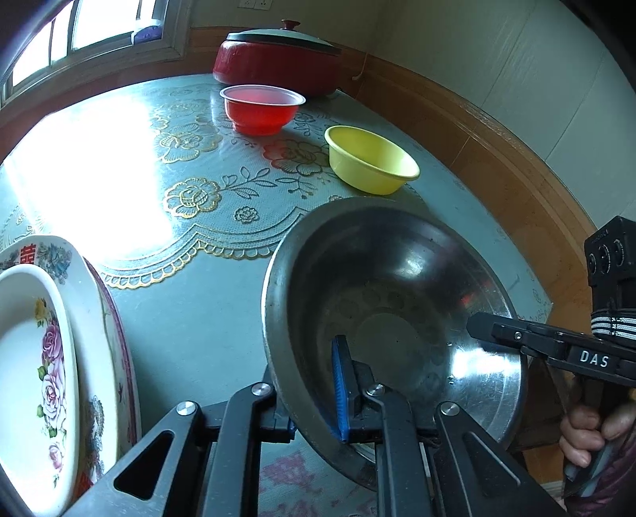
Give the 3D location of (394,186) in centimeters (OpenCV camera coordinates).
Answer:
(8.6, -9.9, 24.5)

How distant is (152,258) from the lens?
150 mm

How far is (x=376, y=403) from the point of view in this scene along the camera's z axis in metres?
0.073

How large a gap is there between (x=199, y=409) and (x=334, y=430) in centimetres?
4.6

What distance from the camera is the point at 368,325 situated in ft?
0.522

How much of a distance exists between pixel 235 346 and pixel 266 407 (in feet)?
0.232

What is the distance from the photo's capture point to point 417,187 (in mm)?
320

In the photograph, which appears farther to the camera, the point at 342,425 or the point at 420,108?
the point at 420,108

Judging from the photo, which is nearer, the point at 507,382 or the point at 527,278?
the point at 507,382

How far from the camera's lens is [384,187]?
0.801 ft

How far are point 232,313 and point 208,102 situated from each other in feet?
1.409

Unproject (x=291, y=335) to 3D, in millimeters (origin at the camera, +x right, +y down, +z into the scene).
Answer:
(-9, 22, 90)

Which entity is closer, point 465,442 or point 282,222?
point 465,442

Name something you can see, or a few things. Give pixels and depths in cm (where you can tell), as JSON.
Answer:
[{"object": "yellow bowl", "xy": [371, 163]}, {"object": "steel bowl", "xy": [398, 330], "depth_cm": 16.5}, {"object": "worktop", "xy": [190, 318], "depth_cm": 13.7}]

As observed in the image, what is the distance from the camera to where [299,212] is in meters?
0.217

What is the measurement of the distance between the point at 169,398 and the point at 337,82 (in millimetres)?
682

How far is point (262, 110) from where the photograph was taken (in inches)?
9.27

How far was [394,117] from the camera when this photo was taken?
1184 millimetres
